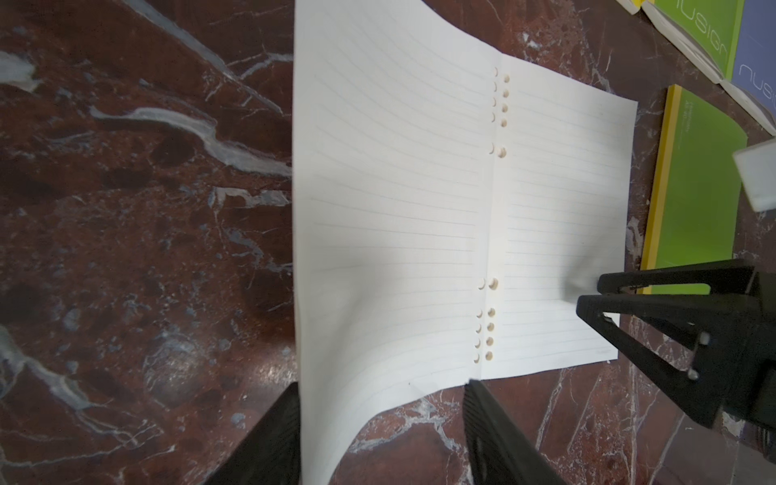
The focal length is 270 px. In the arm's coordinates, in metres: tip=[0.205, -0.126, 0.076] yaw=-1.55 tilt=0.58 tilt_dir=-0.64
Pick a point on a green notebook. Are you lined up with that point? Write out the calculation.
Green notebook: pixel (696, 187)
Going straight down, the gripper lands at: (343, 332)
Error right in the image ≈ 0.354 m
Error up in the image ≈ 0.095 m
Image right, in the arm's axes = (cos(yaw), sin(yaw)) = (cos(-1.55), sin(-1.55)) = (0.021, -1.000)
Image up, in the arm's axes = (-sin(yaw), cos(yaw)) = (1.000, 0.021)
Move = error right * image right + error up * image up = 0.354 * (0.021, -1.000) + 0.095 * (1.000, 0.021) = (0.102, -0.352) m
Goal = tip + move = (0.205, -0.126) + (0.102, -0.352) = (0.307, -0.478) m
Distance to move = sqrt(0.102^2 + (-0.352)^2) = 0.366 m
Lined up (within 0.02 m)? 0.366 >= 0.02, so no
